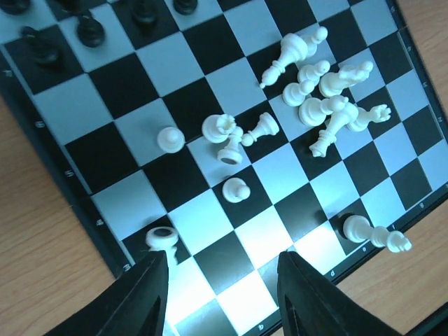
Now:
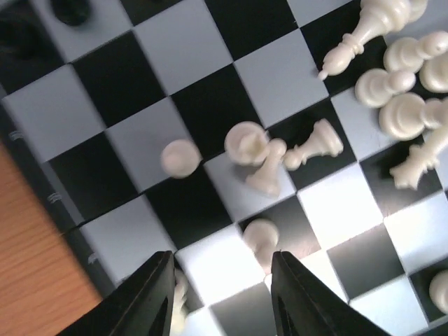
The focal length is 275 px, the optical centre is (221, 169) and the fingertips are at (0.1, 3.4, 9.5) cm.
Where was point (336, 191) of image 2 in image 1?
[277, 163]
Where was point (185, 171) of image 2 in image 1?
[174, 149]
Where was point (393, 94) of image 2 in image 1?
[305, 96]
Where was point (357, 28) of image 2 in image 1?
[280, 57]
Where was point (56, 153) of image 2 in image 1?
[72, 139]
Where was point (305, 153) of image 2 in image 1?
[256, 134]
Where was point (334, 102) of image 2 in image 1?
[270, 103]
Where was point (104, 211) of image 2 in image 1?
[110, 183]
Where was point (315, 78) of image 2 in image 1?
[257, 87]
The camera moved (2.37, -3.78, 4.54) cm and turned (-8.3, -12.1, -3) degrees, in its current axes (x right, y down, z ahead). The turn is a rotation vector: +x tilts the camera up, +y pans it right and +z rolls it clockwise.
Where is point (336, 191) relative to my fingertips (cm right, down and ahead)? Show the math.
Same point in image 1: (277, 163)
Lens distortion: small
Without the rotation = (277, 163) rotated by (8.3, 12.1, 3) degrees = (344, 126)
Disparity in y = 126 - 191 = -65 px
Pixels from centre = 126 - 169 = -43 px
Depth = (focal length · move down - pixels from centre · move ahead) / disparity = (275 · (-3.78) - (-43) · 4.54) / (-65) = (-1039.5 - (-195.22)) / (-65) = -844.28 / (-65) = 13.0 cm
Right of the camera = (x - centre x) · depth / focal length = (336 - 221) · 13.0 / 275 = 5.4 cm
Down from the camera = (y - centre y) · depth / focal length = (191 - 169) · 13.0 / 275 = 1.0 cm
From the fingertips = (right, down, depth) - fingertips = (5.4, 1.0, 13.0) - (0.1, 3.4, 9.5) = (5.3, -2.4, 3.5) cm
Between the fingers? no
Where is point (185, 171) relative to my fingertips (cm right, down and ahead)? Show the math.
Same point in image 1: (174, 149)
Lens distortion: small
Without the rotation = (174, 149) rotated by (8.3, 12.1, 3) degrees = (234, 108)
Disparity in y = 108 - 171 = -63 px
Pixels from centre = 108 - 169 = -61 px
Depth = (focal length · move down - pixels from centre · move ahead) / disparity = (275 · (-3.78) - (-61) · 4.54) / (-63) = (-1039.5 - (-276.94)) / (-63) = -762.56 / (-63) = 12.1 cm
Right of the camera = (x - centre x) · depth / focal length = (185 - 221) · 12.1 / 275 = -1.6 cm
Down from the camera = (y - centre y) · depth / focal length = (171 - 169) · 12.1 / 275 = 0.1 cm
From the fingertips = (right, down, depth) - fingertips = (-1.6, 0.1, 12.1) - (0.1, 3.4, 9.5) = (-1.7, -3.3, 2.6) cm
Between the fingers? no
